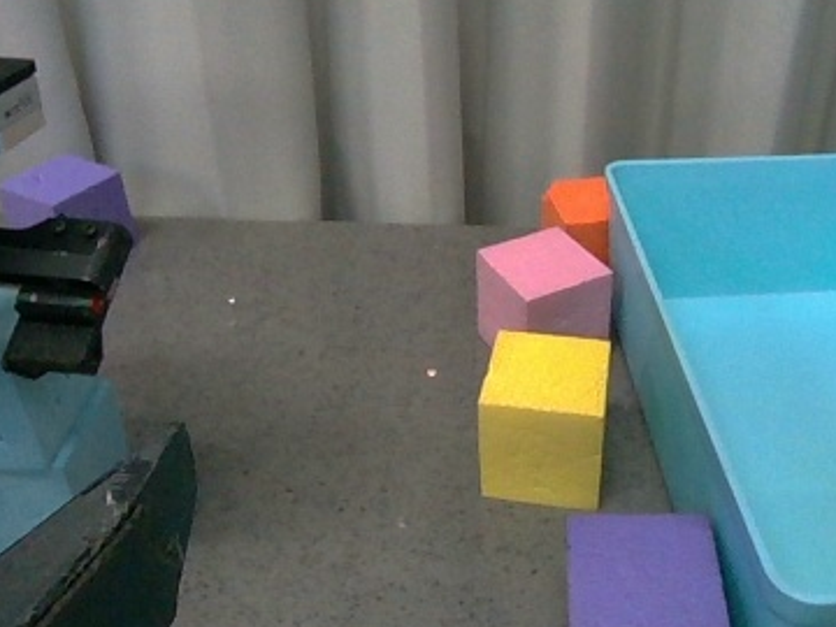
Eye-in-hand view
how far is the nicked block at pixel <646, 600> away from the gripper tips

10.5 inches

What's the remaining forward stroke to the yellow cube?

10.1 inches

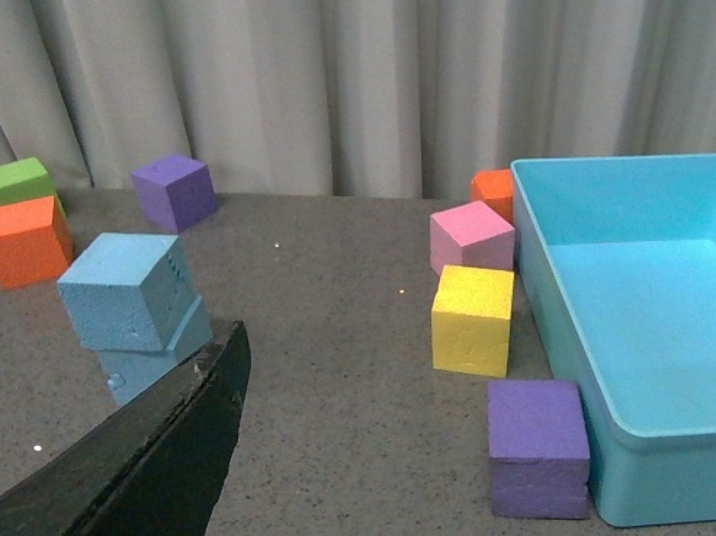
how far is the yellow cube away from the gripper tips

13.1 inches

